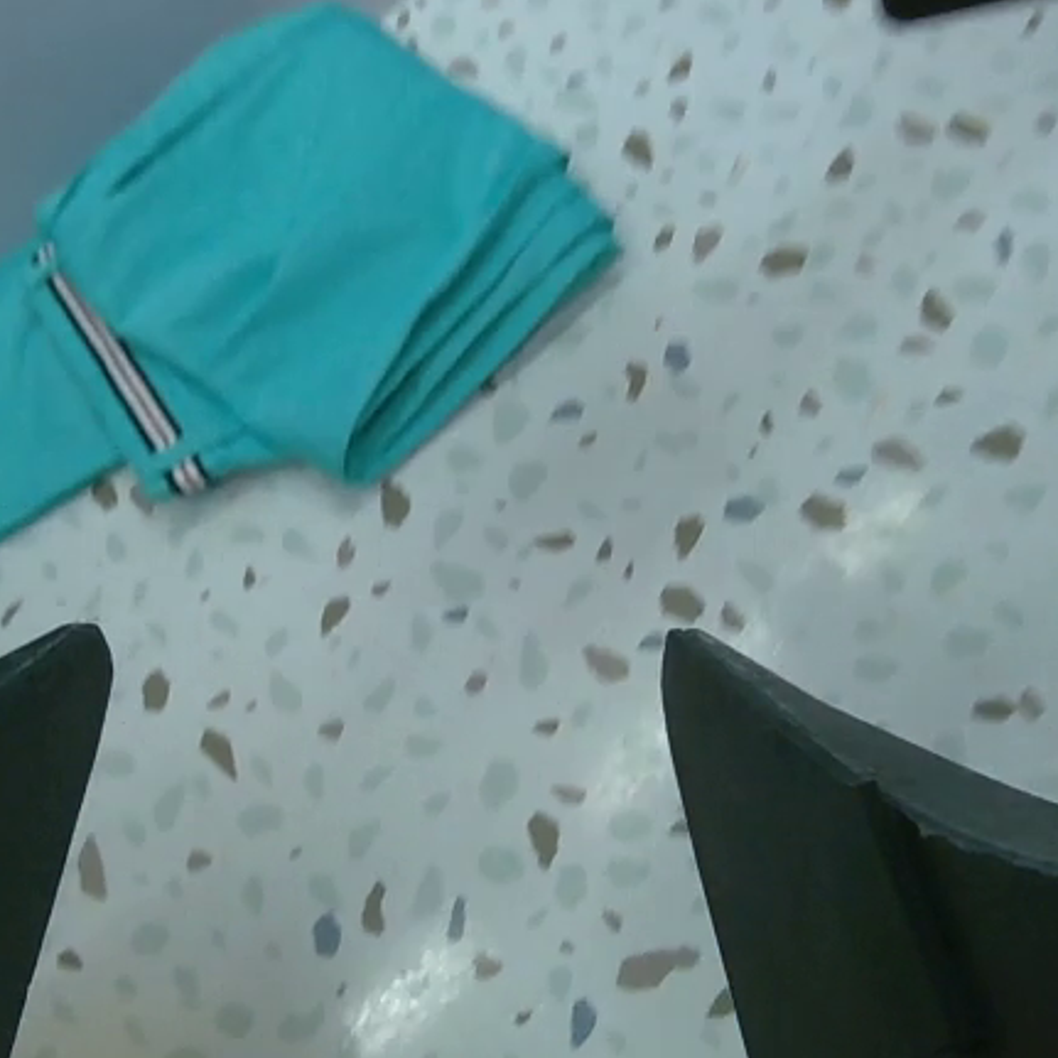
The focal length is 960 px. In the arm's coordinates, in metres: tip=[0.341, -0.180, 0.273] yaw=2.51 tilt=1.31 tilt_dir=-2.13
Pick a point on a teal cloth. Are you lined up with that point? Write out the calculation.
Teal cloth: at (308, 254)
Where the gripper would land if it went straight down: (578, 841)
Error right in the image ~ -0.102 m
Error up in the image ~ 0.260 m
Image right, in the arm's axes = (cos(yaw), sin(yaw)) = (cos(2.51), sin(2.51)) = (-0.807, 0.590)
Image up, in the arm's axes = (-sin(yaw), cos(yaw)) = (-0.590, -0.807)
Move = error right * image right + error up * image up = -0.102 * (-0.807, 0.590) + 0.260 * (-0.590, -0.807) = (-0.071, -0.270) m
Target = tip + move = (0.341, -0.180) + (-0.071, -0.270) = (0.270, -0.450) m
Distance to move = sqrt((-0.071)**2 + (-0.270)**2) = 0.279 m
Lined up (within 0.02 m)? 0.279 >= 0.02, so no
